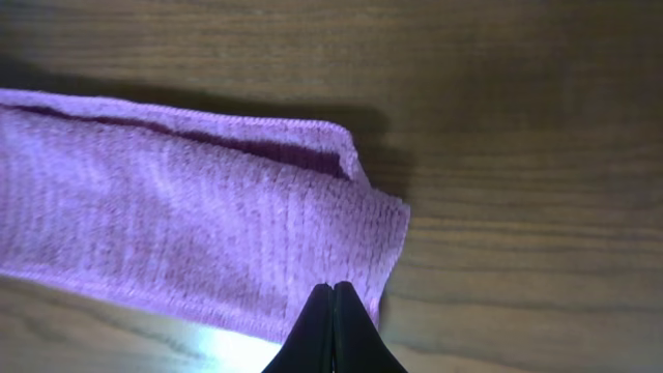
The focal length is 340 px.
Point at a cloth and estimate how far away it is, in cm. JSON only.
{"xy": [184, 213], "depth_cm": 16.7}
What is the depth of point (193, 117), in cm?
16.7
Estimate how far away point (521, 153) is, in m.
0.157
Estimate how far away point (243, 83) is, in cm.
17.4
